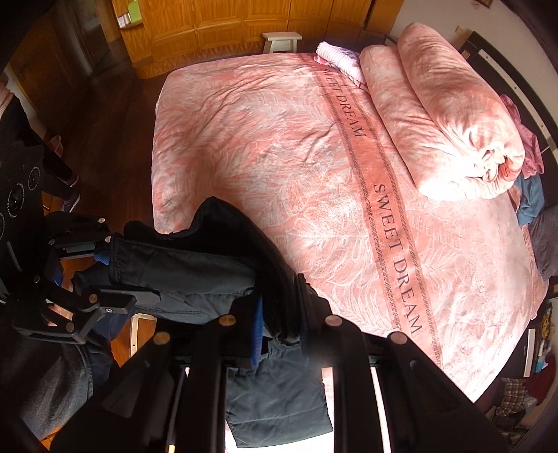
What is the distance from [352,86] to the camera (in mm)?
677

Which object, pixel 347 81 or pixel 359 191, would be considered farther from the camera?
pixel 347 81

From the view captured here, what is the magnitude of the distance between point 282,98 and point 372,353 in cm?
73.1

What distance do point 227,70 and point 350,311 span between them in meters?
0.936

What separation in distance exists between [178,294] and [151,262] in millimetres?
26

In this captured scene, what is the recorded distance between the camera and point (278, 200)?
0.503m

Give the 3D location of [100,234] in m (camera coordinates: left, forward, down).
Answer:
(0.148, 0.131, 0.004)

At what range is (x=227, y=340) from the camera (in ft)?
0.228

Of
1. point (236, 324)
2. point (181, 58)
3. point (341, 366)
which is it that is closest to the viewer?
point (341, 366)

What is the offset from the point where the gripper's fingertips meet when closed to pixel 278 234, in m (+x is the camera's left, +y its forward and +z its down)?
(0.005, 0.349, -0.024)

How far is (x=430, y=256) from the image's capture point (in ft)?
1.637

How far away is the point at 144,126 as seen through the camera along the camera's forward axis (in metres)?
1.206

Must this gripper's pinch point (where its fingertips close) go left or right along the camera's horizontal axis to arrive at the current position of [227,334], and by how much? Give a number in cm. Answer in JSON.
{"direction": "left", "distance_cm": 2.0}

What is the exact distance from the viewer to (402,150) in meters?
0.560

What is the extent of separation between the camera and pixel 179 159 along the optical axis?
20.36 inches

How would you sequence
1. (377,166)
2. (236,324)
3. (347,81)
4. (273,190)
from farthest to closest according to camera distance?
1. (347,81)
2. (377,166)
3. (273,190)
4. (236,324)

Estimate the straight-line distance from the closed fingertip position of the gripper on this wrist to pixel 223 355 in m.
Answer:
0.070

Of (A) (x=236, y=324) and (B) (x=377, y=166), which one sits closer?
(A) (x=236, y=324)

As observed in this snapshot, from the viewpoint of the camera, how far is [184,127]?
1.832 feet

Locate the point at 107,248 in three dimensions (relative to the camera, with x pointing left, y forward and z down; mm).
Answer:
(133, 126, 15)

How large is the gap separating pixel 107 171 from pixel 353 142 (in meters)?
1.508

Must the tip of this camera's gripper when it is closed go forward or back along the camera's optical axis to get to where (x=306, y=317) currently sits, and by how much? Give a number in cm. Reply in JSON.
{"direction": "back", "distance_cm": 5.0}

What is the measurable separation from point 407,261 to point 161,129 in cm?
81.5

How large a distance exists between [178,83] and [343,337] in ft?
3.071

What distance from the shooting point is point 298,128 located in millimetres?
582

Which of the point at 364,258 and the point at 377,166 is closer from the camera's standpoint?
the point at 364,258

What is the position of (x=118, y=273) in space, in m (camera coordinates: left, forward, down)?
(0.107, 0.110, 0.029)
